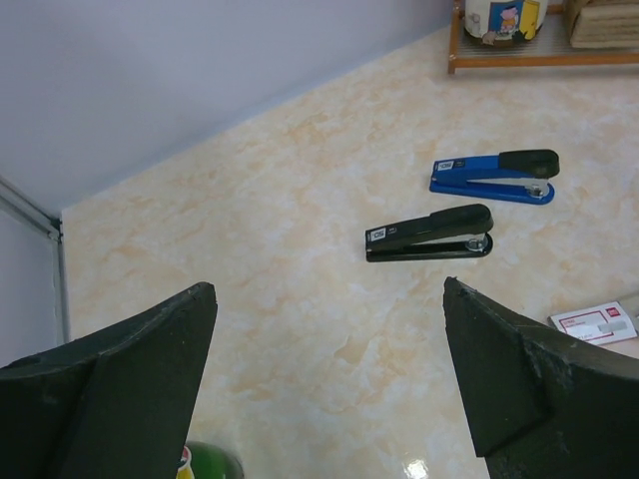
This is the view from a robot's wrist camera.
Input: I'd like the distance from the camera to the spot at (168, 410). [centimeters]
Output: around 11 centimetres
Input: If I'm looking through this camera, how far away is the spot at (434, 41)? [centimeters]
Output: around 72 centimetres
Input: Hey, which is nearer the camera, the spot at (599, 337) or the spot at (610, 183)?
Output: the spot at (599, 337)
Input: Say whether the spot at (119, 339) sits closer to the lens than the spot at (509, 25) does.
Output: yes
